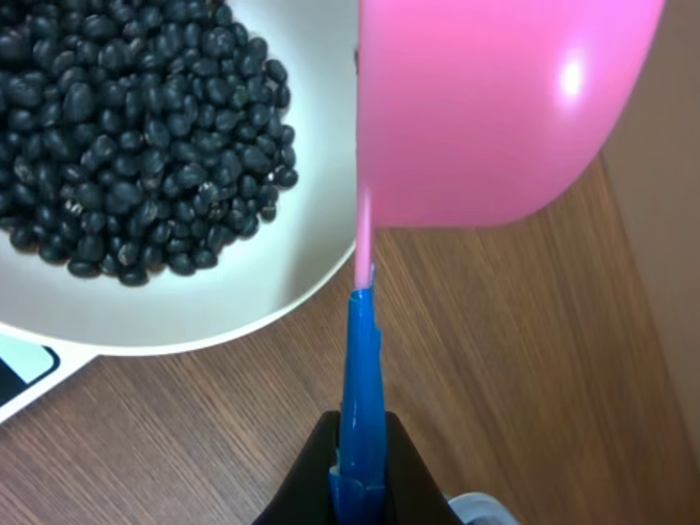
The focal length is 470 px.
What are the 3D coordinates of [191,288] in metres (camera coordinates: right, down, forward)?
(-0.061, 0.010, 0.185)

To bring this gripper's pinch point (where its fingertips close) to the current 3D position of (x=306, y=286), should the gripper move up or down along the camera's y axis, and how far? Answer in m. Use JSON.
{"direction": "up", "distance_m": 0.026}

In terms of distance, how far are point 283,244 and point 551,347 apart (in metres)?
0.295

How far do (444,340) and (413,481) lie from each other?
0.910 feet

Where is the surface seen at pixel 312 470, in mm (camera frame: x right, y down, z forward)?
(-5, 30, 68)

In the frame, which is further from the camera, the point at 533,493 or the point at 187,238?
the point at 533,493

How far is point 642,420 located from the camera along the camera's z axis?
48.5 centimetres

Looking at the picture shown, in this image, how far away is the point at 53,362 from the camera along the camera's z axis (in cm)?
19.6

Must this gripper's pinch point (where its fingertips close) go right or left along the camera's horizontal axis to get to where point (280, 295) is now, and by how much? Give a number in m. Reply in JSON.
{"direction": "left", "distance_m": 0.027}

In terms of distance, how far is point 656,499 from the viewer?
1.687ft

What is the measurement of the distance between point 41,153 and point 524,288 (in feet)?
1.081

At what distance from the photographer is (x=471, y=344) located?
350mm

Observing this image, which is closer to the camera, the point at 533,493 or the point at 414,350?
the point at 414,350

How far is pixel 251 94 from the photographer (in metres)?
0.200

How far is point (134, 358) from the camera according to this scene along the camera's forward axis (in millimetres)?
233

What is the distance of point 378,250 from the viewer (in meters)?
0.301

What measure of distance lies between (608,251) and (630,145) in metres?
0.098

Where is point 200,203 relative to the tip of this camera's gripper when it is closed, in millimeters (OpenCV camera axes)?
(-61, -58, 93)

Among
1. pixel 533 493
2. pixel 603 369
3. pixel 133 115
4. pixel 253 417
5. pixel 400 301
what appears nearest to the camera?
pixel 133 115

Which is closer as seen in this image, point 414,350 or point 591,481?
point 414,350

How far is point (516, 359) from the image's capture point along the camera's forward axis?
0.377 meters

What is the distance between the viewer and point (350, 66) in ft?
0.596

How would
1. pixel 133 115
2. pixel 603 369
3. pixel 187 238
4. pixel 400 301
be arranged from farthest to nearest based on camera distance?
pixel 603 369
pixel 400 301
pixel 187 238
pixel 133 115

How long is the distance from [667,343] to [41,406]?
0.545m

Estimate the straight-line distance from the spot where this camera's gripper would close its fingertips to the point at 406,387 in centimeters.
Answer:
23.4

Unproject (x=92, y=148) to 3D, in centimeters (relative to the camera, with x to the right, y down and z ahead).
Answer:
(-8.8, -3.9, 16.3)

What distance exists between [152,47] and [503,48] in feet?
0.492
